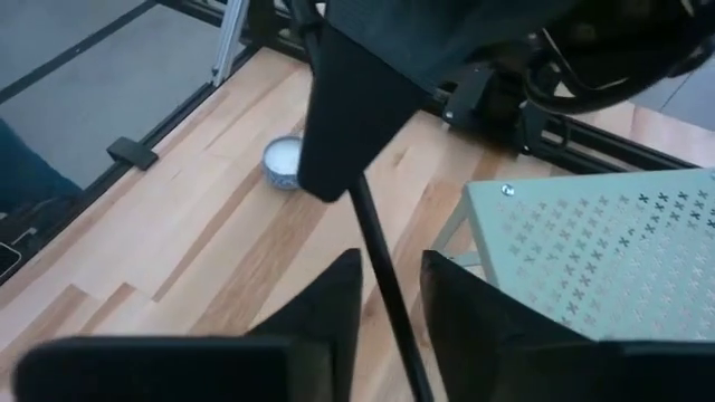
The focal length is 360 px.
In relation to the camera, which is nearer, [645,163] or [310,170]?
[310,170]

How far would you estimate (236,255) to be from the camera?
15.15 inches

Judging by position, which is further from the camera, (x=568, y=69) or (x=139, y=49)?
(x=139, y=49)

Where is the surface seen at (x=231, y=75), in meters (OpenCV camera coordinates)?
(-0.187, -0.186, 0.531)

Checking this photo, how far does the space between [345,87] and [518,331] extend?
0.070m

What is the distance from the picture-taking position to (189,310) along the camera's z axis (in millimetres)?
351

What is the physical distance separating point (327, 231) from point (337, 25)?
1.069 feet

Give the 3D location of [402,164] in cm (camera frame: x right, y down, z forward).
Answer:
(5.6, -4.8, 46.3)

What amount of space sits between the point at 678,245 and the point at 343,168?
10.53 inches

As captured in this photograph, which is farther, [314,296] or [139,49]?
[139,49]

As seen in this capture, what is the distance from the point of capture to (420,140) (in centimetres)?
48.7

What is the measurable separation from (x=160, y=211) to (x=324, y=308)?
1.312 ft

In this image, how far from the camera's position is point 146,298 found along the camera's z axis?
354 millimetres

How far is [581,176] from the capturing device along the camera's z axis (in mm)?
269

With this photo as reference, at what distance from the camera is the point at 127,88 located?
61.85 inches

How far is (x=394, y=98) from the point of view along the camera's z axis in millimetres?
98

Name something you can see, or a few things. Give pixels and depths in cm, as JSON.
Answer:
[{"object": "stem", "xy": [374, 241], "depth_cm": 10.3}]

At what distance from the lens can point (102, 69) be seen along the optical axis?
162.1 cm
